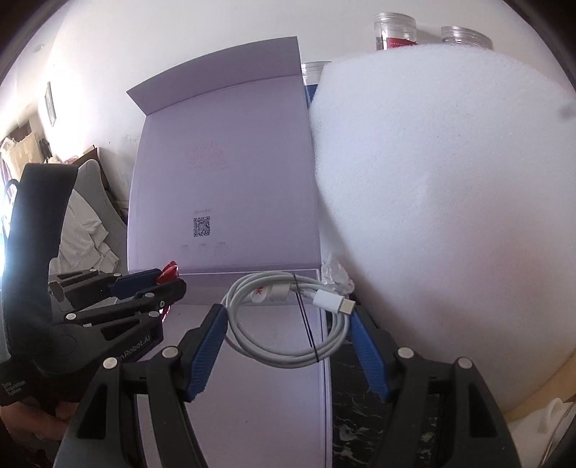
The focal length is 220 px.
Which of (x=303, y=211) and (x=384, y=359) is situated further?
(x=303, y=211)

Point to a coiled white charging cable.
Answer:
[288,324]

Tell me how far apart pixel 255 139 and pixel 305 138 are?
0.050 metres

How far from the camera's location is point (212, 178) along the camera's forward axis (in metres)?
0.205

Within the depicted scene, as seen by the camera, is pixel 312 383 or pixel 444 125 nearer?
pixel 444 125

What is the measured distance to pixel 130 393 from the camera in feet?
0.183

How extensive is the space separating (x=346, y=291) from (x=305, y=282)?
85 millimetres

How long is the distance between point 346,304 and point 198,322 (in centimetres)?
18.0

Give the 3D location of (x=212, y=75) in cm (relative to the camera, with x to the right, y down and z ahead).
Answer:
(-8.7, -20.5, 19.0)

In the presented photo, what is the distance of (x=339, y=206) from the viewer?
0.599ft

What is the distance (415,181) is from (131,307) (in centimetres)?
19.3

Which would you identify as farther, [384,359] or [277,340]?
[277,340]

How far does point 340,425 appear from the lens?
0.137m

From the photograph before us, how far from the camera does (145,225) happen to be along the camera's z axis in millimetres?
214

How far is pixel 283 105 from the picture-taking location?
0.659ft

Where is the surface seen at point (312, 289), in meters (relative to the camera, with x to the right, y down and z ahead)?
(0.015, 0.024, 0.128)

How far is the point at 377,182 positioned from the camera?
146mm

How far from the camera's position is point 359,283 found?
0.653 ft
